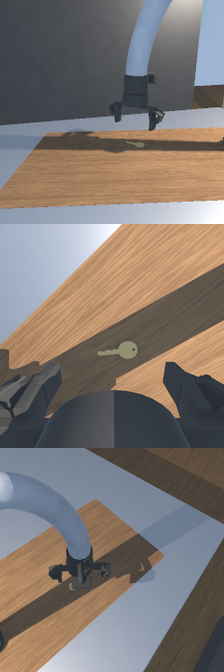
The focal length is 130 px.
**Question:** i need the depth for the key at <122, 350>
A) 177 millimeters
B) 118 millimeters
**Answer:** A

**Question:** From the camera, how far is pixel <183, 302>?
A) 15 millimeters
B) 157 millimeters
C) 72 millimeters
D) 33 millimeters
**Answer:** B

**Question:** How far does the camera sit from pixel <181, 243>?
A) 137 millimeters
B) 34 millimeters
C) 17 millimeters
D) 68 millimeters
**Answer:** A

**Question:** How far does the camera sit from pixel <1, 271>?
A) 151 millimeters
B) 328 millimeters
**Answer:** A

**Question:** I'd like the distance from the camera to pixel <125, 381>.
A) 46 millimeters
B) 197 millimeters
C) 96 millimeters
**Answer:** B

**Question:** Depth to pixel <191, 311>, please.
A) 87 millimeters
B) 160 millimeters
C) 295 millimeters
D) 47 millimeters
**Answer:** B

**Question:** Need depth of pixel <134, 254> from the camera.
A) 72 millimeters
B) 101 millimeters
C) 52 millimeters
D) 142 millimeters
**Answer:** D

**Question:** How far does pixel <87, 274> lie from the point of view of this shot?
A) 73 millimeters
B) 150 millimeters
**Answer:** B

